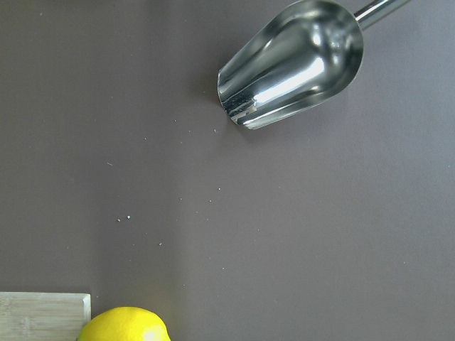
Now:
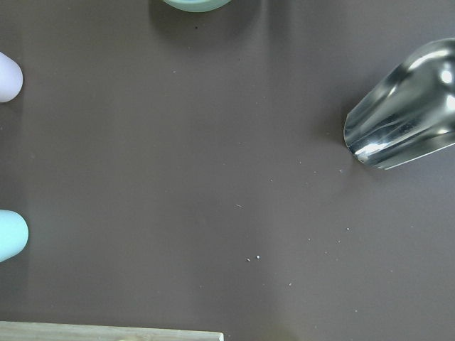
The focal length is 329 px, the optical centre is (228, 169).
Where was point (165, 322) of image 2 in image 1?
[28, 284]
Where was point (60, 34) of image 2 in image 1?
out of view
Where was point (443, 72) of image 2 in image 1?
[313, 34]
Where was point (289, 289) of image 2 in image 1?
[159, 249]
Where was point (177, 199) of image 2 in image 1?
[42, 155]
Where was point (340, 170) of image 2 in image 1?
[215, 130]
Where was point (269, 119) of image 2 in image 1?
[144, 72]
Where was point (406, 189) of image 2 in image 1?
[276, 151]
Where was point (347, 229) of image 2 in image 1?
[218, 189]
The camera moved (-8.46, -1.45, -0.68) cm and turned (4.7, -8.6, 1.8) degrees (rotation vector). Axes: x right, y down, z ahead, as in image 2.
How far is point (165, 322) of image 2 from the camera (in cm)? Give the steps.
In image 1: (28, 284)
Lens distortion: small
Corrected for the turn = (28, 284) rotated by (-4.7, 8.6, -1.8) degrees = (89, 311)
Shift in x = 89 - 165 = -76 px
Pixels from centre = 89 - 228 = -139 px
Depth = (focal length · move right - pixels from centre · move ahead) / shift = (329 · (-8.46) - (-139) · (-0.68)) / (-76) = (-2783.34 - 94.52) / (-76) = -2877.86 / (-76) = 37.9 cm
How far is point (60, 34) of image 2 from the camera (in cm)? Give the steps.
In image 1: out of view, so can't triangulate
Depth ≈ 41.5 cm
